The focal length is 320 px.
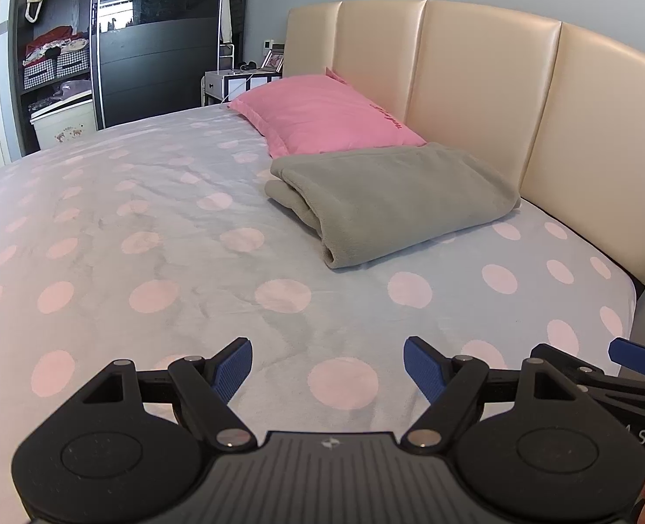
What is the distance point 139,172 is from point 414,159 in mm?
702

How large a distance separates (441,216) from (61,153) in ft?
4.375

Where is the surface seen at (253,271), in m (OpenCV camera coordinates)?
(-0.101, 0.014, 0.475)

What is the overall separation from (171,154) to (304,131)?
0.405 m

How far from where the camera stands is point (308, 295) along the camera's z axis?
44.4cm

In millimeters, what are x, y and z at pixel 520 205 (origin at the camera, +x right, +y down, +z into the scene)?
(485, -141, 692)

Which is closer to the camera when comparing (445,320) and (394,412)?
(394,412)

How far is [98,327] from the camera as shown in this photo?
360 millimetres

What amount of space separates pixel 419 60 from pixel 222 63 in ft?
6.008

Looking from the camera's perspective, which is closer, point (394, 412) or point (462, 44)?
point (394, 412)

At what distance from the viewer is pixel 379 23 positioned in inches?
38.19

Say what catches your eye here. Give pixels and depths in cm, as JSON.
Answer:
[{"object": "folded grey blanket", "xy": [389, 197], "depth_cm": 56.9}, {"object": "polka-dot bed sheet", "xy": [154, 236], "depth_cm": 53.1}, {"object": "headboard", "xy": [472, 84], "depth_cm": 78.8}, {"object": "pink pillow", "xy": [324, 114], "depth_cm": 87.3}]

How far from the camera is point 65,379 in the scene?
0.289 metres

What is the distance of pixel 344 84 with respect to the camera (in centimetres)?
112.0

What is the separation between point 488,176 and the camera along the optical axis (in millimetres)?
690

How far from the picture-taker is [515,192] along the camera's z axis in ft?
2.173

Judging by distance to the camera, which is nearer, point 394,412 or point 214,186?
point 394,412

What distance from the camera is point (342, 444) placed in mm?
60
